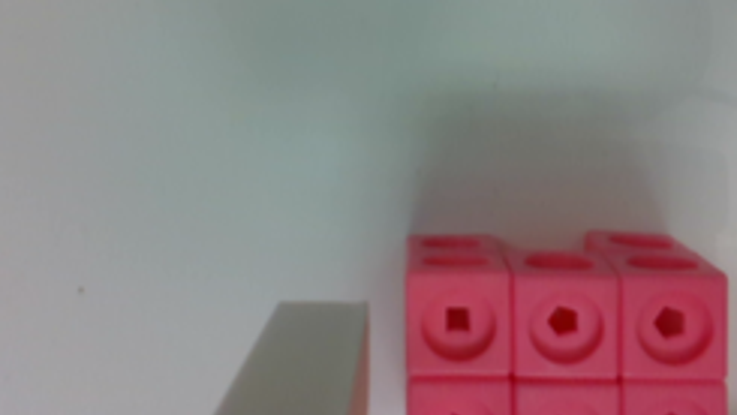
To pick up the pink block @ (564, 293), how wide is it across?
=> 19 mm.
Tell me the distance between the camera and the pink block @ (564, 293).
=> 171 mm.
